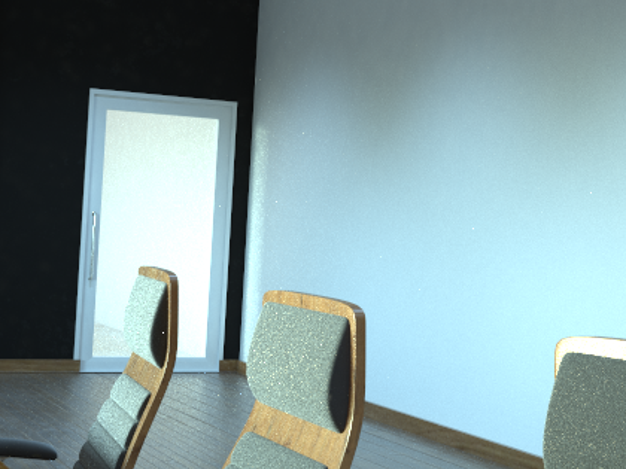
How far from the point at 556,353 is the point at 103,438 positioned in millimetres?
1534

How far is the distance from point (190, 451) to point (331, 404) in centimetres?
503

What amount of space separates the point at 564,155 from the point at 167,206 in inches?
174

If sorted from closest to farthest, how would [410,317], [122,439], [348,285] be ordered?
[122,439]
[410,317]
[348,285]

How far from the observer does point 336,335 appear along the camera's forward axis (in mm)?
2121

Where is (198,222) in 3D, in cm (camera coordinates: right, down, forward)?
(-90, -10, 1052)

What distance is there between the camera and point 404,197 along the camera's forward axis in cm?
826

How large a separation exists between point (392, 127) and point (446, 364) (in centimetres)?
164

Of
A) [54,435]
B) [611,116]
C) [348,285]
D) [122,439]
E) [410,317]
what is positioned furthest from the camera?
[348,285]

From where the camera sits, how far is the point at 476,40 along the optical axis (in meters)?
7.55

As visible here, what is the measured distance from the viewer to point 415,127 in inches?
322

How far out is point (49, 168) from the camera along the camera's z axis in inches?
393

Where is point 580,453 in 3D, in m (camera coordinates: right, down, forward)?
(0.33, 0.27, 1.65)

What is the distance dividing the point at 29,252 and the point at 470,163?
3884 mm

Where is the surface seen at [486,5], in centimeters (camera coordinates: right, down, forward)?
(99, -131, 747)

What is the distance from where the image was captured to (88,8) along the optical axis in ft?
33.0

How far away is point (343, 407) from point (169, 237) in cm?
839

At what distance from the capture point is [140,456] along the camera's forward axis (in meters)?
6.81

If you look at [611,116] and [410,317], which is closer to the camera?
[611,116]

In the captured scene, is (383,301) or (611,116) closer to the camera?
(611,116)

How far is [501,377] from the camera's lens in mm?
7171

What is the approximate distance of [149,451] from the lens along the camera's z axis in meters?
6.95

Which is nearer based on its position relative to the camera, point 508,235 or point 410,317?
point 508,235
